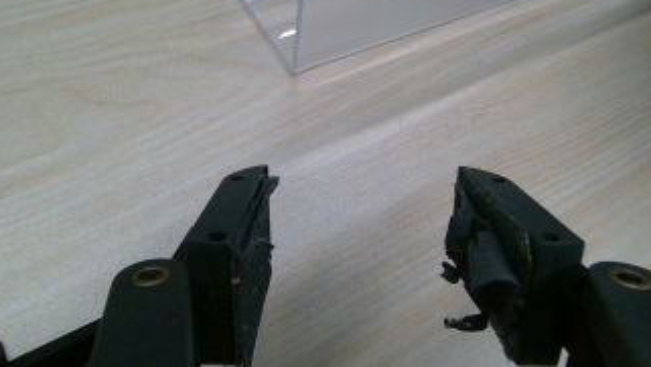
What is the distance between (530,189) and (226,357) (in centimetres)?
12.4

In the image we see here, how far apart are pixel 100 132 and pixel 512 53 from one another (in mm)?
166

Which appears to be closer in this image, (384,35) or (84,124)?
(84,124)

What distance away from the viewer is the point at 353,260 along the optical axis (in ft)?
0.443

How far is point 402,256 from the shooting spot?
138 millimetres

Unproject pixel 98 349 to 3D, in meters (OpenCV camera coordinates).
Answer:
(-0.028, 0.020, 0.054)

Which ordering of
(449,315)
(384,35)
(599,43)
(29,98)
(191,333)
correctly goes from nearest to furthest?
(191,333) < (449,315) < (29,98) < (384,35) < (599,43)

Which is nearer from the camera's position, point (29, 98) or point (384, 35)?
point (29, 98)

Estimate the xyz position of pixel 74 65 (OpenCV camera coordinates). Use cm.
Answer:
(-9.2, -4.3, 16.0)

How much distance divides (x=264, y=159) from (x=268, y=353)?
63 millimetres

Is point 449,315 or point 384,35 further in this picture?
point 384,35

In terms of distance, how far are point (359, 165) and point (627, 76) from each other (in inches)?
5.21

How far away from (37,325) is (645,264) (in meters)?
0.187

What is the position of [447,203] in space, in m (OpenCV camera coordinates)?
(0.041, 0.007, 0.149)

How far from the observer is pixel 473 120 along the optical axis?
168 millimetres

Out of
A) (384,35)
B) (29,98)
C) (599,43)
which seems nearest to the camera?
(29,98)

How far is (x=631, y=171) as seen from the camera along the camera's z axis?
0.539ft

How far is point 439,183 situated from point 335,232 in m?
0.041

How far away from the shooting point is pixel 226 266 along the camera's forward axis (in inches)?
2.81

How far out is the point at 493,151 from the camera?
0.162 m

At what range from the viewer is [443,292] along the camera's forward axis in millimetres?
133

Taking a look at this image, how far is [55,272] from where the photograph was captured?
125 millimetres

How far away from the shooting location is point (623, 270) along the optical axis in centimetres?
6.9
